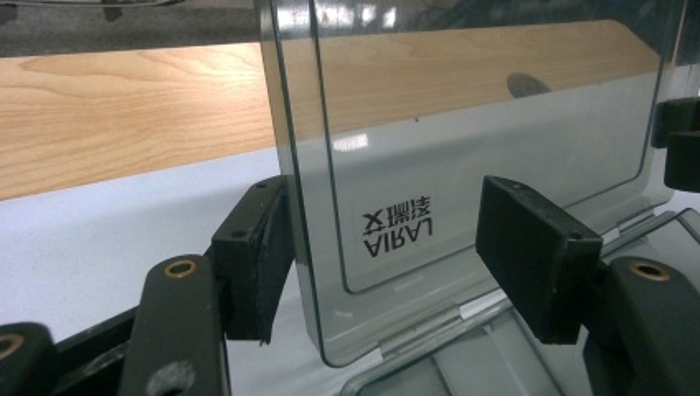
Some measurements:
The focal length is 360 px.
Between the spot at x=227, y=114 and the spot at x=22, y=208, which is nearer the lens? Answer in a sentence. Comparing how far the spot at x=22, y=208 and the spot at x=227, y=114 are from the camera, the nearer is the spot at x=22, y=208.
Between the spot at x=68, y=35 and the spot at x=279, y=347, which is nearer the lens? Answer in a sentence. Comparing how far the spot at x=279, y=347 and the spot at x=68, y=35 are from the camera, the nearer is the spot at x=279, y=347.
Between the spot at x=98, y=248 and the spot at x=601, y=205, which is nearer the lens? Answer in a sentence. Comparing how far the spot at x=601, y=205 and the spot at x=98, y=248 are from the camera, the nearer is the spot at x=98, y=248.
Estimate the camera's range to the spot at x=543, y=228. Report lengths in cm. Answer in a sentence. The range from the camera to the spot at x=543, y=228 is 7.5 centimetres.
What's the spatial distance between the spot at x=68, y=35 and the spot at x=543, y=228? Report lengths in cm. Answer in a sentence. A straight line from the spot at x=68, y=35 to the spot at x=543, y=228 would be 138.8 centimetres long.
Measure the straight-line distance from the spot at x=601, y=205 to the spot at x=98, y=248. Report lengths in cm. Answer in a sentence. As the crow flies, the spot at x=601, y=205 to the spot at x=98, y=248 is 22.2 centimetres.
